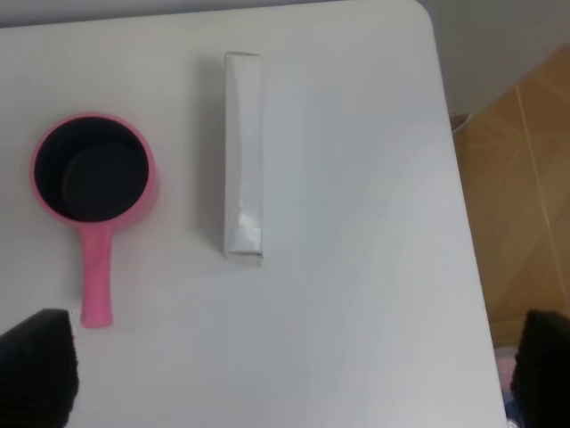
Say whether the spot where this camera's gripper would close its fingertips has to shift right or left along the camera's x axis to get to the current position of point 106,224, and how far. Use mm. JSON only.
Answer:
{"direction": "left", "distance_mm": 130}

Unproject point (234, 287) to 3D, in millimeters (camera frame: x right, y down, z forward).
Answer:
(-43, 60, 445)

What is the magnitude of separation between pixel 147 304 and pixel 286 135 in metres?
0.183

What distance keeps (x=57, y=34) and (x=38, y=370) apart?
432 mm

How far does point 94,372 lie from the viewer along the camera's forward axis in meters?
0.424

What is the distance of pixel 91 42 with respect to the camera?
46.6 centimetres

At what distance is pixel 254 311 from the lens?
443 millimetres

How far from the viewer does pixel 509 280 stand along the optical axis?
128.0 cm

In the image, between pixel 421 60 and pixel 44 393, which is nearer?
pixel 44 393

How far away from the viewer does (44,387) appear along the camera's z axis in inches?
4.10

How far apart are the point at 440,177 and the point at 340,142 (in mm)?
93

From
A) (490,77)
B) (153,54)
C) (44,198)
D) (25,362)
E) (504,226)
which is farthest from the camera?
(504,226)

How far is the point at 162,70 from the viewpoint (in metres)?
0.469

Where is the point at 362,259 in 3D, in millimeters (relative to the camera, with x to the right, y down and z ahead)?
(64, 37, 459)

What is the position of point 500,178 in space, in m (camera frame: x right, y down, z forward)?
(0.520, -0.088, 1.329)

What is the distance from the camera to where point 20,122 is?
45.0cm

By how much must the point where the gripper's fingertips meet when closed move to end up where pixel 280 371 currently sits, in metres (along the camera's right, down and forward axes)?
(-0.007, 0.096, 0.317)

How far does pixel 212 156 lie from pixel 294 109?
3.28 inches

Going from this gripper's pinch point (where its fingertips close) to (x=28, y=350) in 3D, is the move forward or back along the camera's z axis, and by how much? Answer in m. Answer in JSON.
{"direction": "back", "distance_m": 0.022}

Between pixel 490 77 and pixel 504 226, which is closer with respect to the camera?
pixel 490 77

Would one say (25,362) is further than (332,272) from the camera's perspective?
No

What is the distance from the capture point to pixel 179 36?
475mm

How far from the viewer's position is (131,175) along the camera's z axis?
0.439 meters

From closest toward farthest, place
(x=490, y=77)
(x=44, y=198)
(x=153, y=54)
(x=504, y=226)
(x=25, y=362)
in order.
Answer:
(x=25, y=362), (x=44, y=198), (x=153, y=54), (x=490, y=77), (x=504, y=226)

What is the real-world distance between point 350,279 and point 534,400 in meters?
0.341

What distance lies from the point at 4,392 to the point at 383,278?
389 millimetres

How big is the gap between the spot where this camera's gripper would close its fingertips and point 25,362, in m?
0.054
